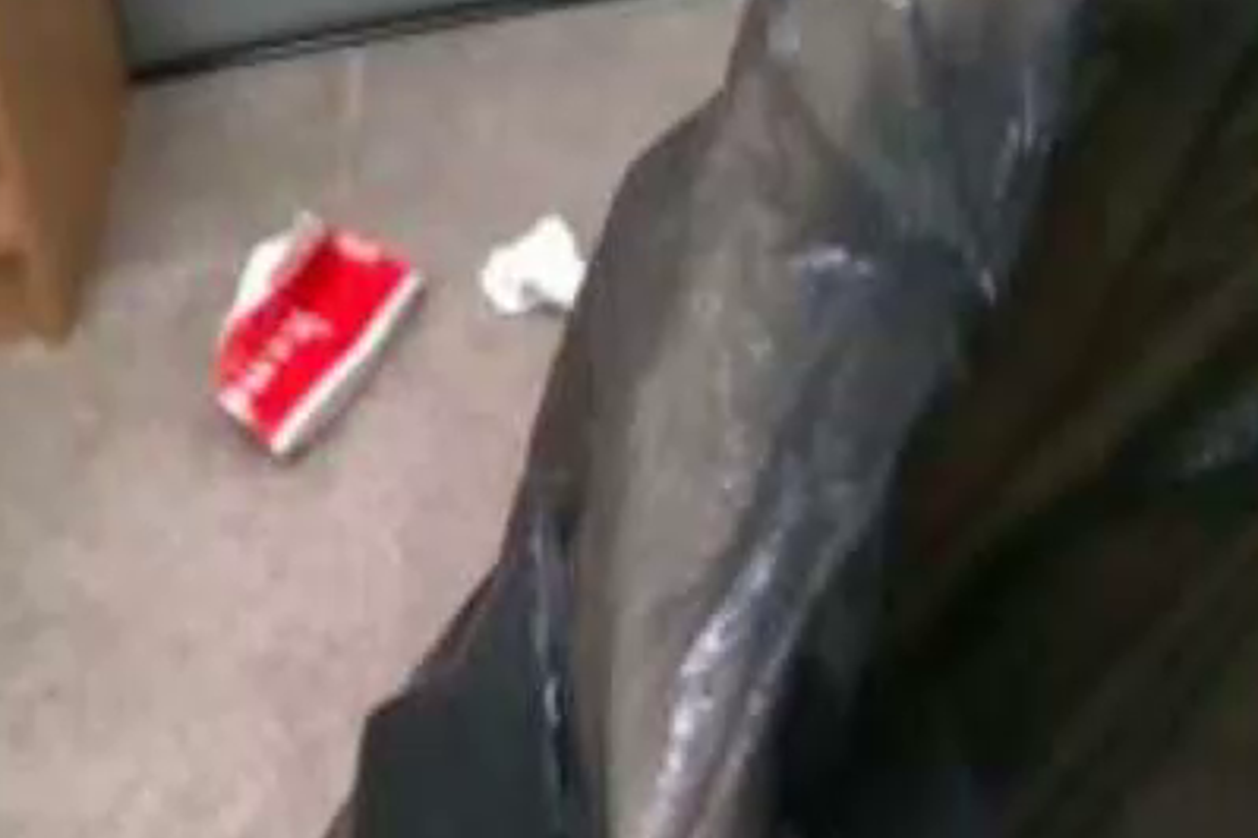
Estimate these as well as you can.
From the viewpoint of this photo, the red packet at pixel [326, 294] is 102.1cm away.
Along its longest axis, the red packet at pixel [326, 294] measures 14.6cm.
